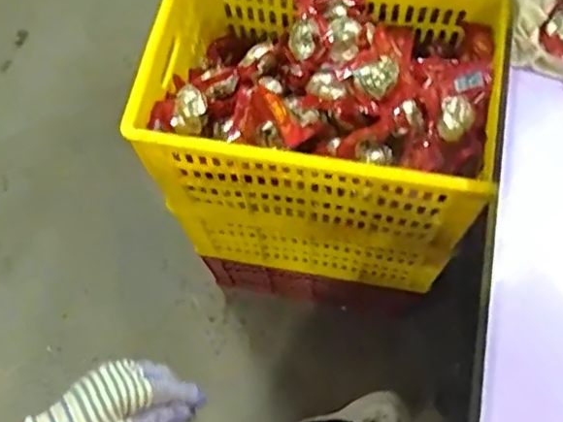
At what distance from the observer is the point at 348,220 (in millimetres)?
886

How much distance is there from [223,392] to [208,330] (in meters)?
0.144

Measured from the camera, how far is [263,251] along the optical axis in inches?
43.80

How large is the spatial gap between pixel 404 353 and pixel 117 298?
2.247ft

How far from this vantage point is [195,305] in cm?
144.8

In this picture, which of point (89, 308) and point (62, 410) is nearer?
point (62, 410)

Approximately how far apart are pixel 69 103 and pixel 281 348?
875 mm

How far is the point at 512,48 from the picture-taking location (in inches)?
27.74

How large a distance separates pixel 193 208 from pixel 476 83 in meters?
0.456

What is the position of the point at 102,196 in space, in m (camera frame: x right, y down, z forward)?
(-0.447, -0.037, 1.507)

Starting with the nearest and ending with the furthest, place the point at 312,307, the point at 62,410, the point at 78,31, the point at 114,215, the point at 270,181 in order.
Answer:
1. the point at 62,410
2. the point at 270,181
3. the point at 312,307
4. the point at 114,215
5. the point at 78,31

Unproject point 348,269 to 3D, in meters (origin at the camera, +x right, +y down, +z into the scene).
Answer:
(0.124, 0.106, 1.105)

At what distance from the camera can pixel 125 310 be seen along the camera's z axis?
1455 millimetres

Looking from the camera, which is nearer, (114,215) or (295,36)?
(295,36)

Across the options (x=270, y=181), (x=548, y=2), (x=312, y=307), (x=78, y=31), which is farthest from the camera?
(x=78, y=31)

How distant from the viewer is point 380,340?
1353 mm

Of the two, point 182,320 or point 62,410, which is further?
point 182,320

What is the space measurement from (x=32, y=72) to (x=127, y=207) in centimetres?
48.7

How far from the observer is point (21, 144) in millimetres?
1560

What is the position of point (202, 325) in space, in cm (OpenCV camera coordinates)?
(-18.6, 26.9, 142.8)

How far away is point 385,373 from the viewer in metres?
1.360

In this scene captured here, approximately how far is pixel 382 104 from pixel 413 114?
0.053 metres

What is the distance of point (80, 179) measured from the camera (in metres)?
1.528
